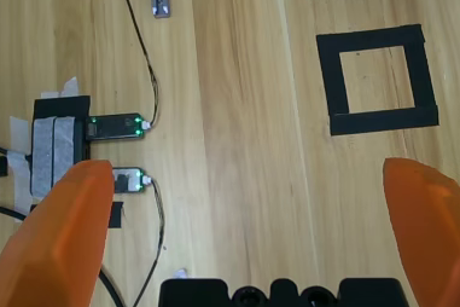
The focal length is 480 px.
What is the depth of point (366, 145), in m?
0.443
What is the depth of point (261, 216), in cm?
43.7
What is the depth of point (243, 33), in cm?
47.0
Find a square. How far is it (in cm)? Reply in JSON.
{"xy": [370, 40], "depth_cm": 46.2}
